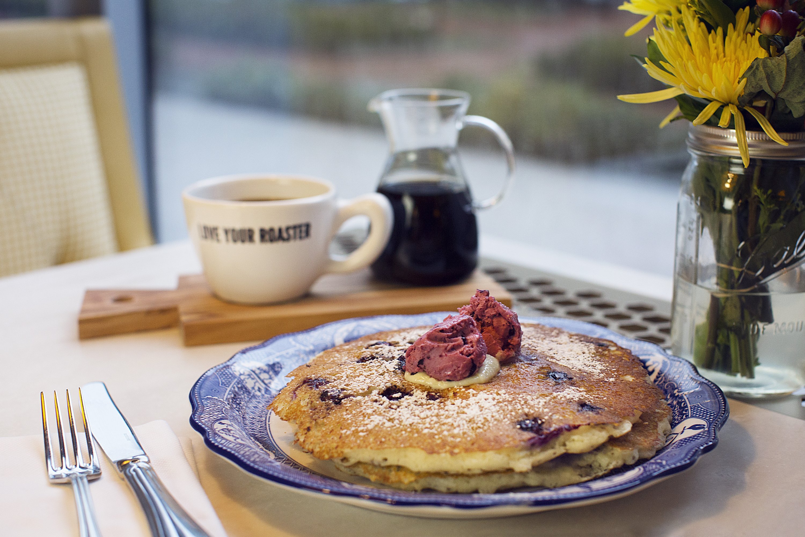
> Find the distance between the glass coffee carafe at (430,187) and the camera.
75.4 cm.
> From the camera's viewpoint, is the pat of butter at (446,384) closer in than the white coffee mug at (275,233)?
Yes.
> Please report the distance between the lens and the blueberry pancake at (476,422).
47.9 cm.
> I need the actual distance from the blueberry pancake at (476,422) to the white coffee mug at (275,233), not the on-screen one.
26.4 cm.
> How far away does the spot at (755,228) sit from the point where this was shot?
55.0 cm.
